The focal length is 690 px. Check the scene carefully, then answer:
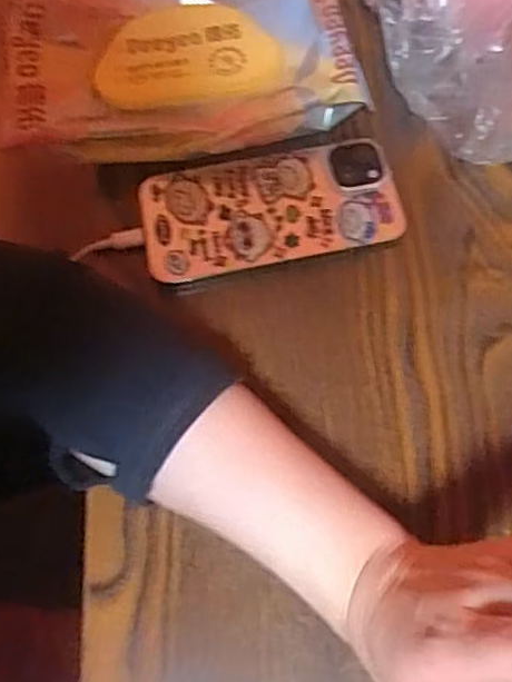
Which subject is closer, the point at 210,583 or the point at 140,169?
the point at 210,583

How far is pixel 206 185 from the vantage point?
408mm

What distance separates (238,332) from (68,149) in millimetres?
151

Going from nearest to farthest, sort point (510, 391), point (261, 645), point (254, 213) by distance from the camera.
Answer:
point (261, 645) → point (510, 391) → point (254, 213)

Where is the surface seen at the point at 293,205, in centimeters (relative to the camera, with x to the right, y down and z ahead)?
(2.2, -8.1, 40.4)

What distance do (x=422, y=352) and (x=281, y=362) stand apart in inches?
3.08

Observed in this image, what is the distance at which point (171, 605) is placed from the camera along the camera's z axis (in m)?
0.340

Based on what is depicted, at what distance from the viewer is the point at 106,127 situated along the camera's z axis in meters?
0.401

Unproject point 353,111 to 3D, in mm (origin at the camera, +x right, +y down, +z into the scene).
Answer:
(61, -145, 422)

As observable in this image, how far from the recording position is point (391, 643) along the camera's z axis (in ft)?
0.843

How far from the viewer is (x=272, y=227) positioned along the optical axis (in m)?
0.400

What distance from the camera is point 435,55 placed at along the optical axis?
399 mm

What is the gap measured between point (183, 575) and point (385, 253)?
0.204m

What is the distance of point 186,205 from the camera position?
0.405m

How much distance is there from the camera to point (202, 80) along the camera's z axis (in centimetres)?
40.9

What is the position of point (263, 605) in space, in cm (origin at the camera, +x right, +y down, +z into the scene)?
(0.4, 12.3, 33.6)

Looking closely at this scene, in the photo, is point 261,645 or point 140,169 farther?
point 140,169

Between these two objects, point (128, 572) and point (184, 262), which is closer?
point (128, 572)

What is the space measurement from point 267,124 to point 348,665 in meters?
0.289

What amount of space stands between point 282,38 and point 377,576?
319 mm

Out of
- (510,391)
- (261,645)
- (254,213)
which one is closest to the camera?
(261,645)

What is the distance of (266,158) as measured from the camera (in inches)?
16.21

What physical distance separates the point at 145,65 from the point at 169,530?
26.8 cm
